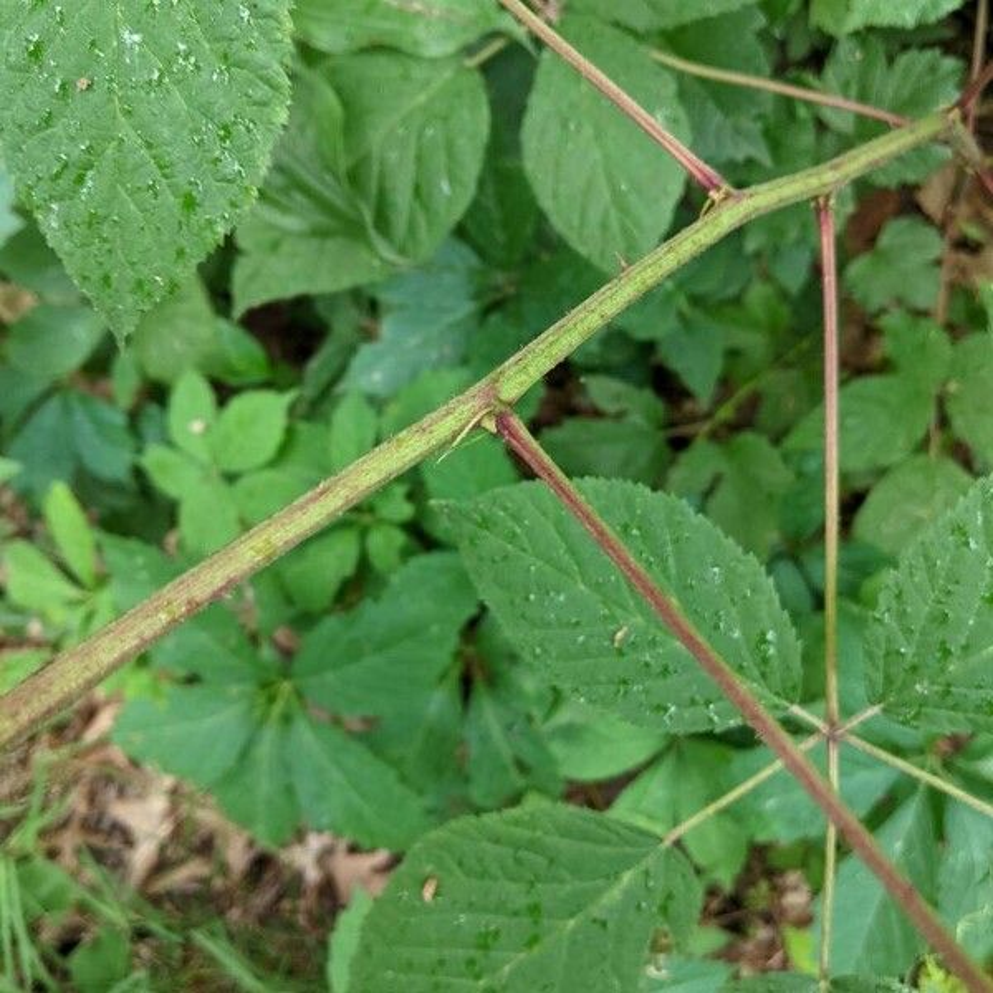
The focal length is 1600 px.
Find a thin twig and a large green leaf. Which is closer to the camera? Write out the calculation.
Thin twig: at (778, 86), depth ≈ 37.7 cm
Large green leaf: at (611, 616), depth ≈ 30.7 cm
Compare the depths: 30.7 < 37.7
Answer: large green leaf
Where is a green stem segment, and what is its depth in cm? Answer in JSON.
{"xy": [829, 566], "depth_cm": 31.7}
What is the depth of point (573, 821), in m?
0.296
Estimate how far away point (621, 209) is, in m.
0.371
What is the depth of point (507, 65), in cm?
44.9
